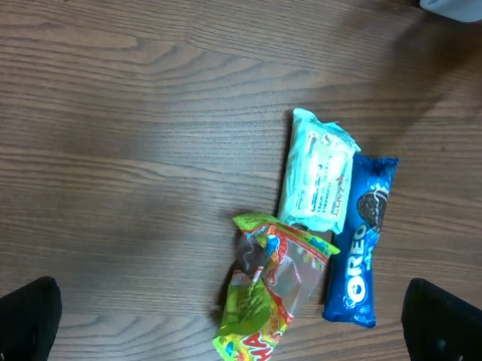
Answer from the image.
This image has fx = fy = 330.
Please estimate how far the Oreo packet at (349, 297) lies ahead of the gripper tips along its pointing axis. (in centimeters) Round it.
Approx. 19 cm

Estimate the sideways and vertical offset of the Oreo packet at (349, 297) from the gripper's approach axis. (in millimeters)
Right 133 mm, down 196 mm

